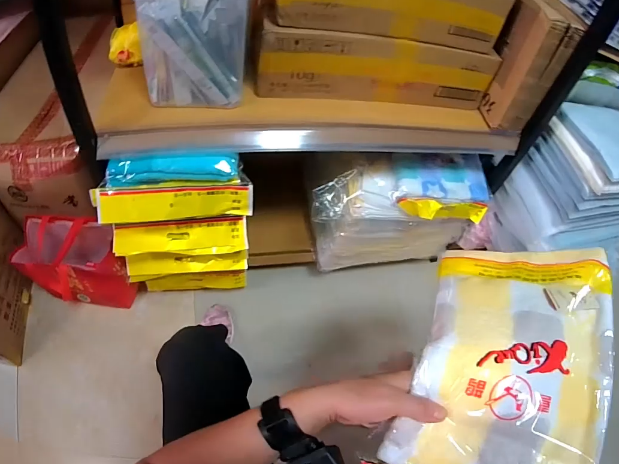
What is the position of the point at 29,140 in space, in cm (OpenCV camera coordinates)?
(-63.1, -19.2, 62.8)

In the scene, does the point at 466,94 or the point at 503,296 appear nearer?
the point at 503,296

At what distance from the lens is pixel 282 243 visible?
1.042 meters

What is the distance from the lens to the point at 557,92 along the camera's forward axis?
23.31 inches

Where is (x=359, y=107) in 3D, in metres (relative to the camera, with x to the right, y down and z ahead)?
(0.096, -0.242, 0.686)

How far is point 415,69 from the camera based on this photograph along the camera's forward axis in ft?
2.034

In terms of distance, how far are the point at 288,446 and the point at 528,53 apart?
2.364 feet

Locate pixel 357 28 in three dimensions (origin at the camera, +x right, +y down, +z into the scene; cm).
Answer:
(7.5, -33.3, 53.4)

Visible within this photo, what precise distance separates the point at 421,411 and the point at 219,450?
7.38 inches

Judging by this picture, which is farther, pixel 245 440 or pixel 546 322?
pixel 546 322

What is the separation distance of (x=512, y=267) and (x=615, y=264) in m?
0.847

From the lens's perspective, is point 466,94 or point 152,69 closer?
point 152,69

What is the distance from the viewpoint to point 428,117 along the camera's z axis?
0.726 meters

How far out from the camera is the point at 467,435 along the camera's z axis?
28.1cm

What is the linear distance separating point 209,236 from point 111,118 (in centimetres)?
31.1

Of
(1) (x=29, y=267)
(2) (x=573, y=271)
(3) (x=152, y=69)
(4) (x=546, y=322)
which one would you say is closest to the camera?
(4) (x=546, y=322)

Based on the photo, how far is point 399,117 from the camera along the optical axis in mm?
715

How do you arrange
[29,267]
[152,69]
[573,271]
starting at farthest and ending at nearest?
1. [29,267]
2. [152,69]
3. [573,271]

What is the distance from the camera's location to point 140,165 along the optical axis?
582mm

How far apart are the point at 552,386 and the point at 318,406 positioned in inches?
8.91

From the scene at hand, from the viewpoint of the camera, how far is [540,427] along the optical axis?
25.7cm

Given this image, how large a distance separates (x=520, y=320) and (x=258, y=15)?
2.138 ft

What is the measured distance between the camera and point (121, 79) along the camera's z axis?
2.039 ft
